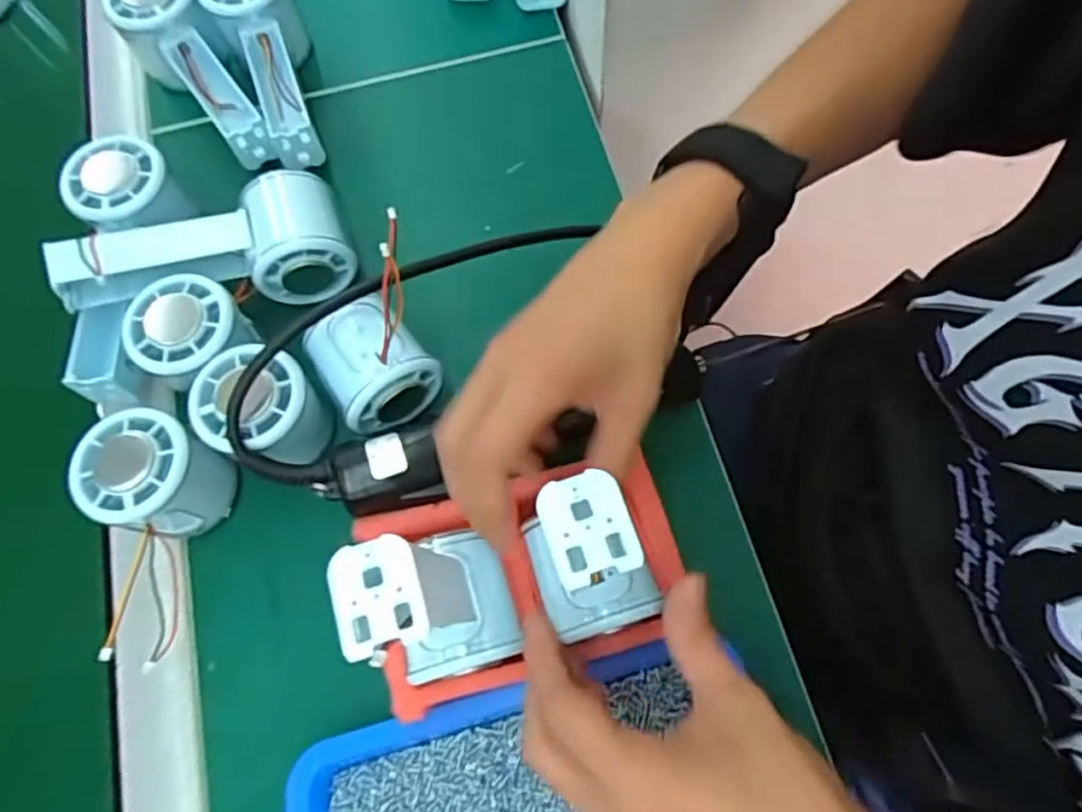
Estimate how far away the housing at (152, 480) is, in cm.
35.5
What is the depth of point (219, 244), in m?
0.361
